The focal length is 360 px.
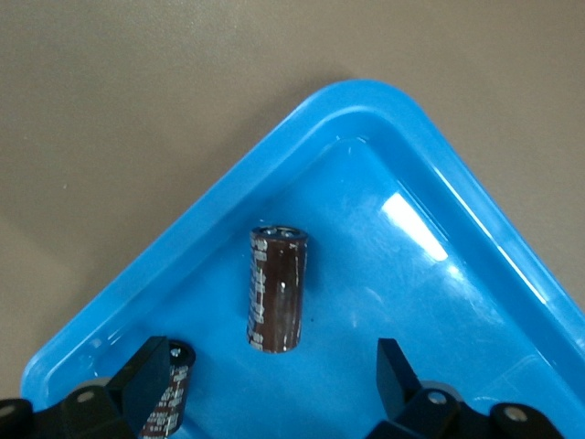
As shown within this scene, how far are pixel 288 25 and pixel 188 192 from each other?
10.1 centimetres

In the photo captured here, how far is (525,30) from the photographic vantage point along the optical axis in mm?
174

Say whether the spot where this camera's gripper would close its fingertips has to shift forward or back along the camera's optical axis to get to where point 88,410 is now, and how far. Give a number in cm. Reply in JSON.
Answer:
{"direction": "back", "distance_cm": 6.7}

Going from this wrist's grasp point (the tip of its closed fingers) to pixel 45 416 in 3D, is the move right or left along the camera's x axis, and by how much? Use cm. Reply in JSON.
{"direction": "left", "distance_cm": 6.2}

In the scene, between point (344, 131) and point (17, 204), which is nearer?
point (344, 131)

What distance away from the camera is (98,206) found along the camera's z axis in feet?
0.654

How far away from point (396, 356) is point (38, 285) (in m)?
0.207

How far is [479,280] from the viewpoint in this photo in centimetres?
19.9

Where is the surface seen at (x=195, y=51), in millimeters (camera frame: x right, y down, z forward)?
(-52, -88, 181)

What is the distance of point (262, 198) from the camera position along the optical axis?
182 mm

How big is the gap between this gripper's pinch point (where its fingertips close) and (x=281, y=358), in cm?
5.3

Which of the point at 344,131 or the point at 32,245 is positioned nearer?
the point at 344,131

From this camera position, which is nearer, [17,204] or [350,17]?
[350,17]

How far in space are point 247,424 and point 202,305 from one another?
85mm

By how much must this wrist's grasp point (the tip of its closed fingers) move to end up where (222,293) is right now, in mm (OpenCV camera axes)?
(-32, -22, 40)

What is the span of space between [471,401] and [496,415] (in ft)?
0.470

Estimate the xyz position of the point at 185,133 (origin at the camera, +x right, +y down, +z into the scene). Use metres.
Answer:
(-0.059, -0.048, 0.190)

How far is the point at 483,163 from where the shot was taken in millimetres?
188

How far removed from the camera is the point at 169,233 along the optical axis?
6.64 inches

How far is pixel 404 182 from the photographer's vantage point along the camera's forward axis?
187 millimetres

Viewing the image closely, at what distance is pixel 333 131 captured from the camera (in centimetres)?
17.1

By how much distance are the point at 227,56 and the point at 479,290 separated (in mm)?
188

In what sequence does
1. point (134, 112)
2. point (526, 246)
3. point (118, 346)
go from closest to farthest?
point (526, 246)
point (134, 112)
point (118, 346)

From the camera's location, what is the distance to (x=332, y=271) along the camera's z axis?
0.201 metres

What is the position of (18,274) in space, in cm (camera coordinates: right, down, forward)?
(-16.5, 3.1, 21.0)

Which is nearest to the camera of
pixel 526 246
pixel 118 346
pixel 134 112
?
pixel 526 246

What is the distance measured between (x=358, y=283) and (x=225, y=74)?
13.4cm
